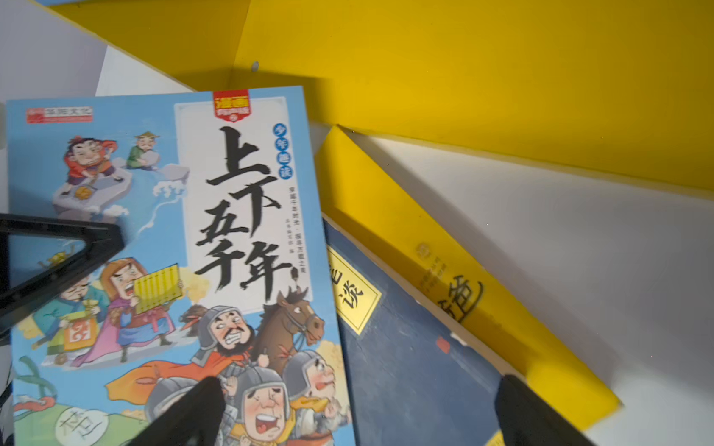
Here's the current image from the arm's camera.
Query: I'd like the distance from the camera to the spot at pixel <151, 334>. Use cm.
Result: About 15.9 cm.
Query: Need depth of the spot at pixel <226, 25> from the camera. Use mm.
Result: About 266 mm.
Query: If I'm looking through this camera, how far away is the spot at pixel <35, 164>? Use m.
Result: About 0.163 m.
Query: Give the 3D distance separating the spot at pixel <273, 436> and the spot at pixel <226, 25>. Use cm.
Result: About 31.1 cm.
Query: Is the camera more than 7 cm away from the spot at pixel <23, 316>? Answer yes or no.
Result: Yes.
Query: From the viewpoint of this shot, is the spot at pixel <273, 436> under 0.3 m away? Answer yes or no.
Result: Yes.
